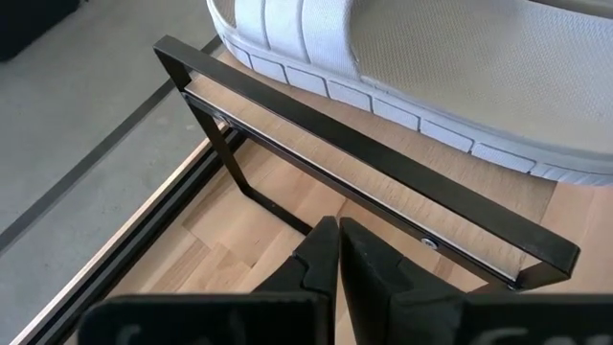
Which object, pixel 389,325 or pixel 390,28, has more distance to the camera? Answer: Pixel 390,28
Distance of pixel 52,242 from the lens? Measure in cm. Answer: Approximately 123.5 cm
Need to know the nearer one: pixel 213,168 or pixel 27,32. Answer: Pixel 213,168
I need to know: is pixel 597,272 over 10 cm from the camera? Yes or no? Answer: Yes
Tell me how far it is between pixel 52,242 and pixel 389,325. Measure in cm. Answer: Approximately 159.6 cm
How far away from the viewer does pixel 56,36 sit? Measure in cm. Answer: Approximately 187.5 cm
